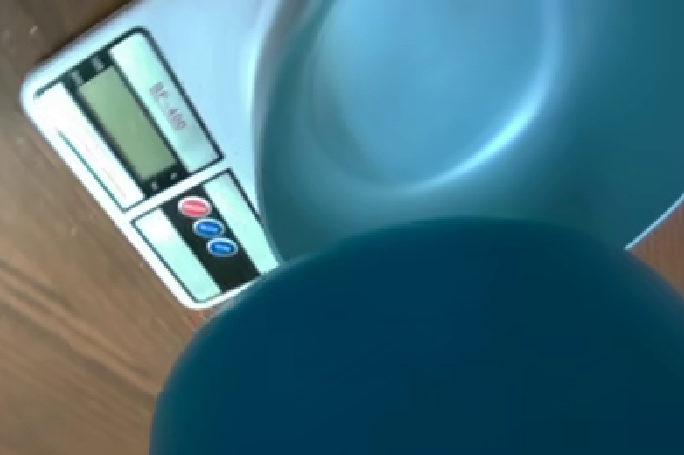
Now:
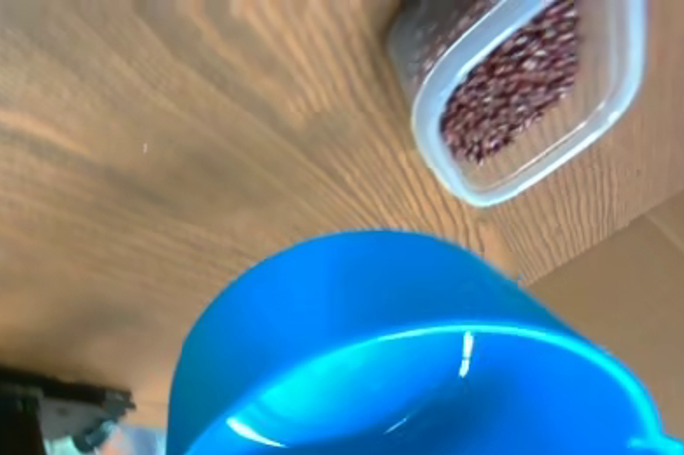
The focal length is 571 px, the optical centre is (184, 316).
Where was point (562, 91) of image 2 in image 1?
hidden
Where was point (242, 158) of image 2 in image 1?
hidden
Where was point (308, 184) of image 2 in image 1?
out of view
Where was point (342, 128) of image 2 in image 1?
hidden
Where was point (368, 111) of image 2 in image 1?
hidden
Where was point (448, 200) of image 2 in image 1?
out of view
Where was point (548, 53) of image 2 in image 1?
hidden
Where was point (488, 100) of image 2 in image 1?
hidden
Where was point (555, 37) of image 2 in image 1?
hidden
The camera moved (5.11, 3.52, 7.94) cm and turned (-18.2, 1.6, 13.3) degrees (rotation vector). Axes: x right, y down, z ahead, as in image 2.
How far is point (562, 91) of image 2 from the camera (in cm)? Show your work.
Same point in image 1: hidden, so can't triangulate
Depth by eye ≈ 36.4 cm
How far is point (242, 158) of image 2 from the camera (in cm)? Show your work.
Same point in image 1: hidden, so can't triangulate
Depth by eye ≈ 37.6 cm
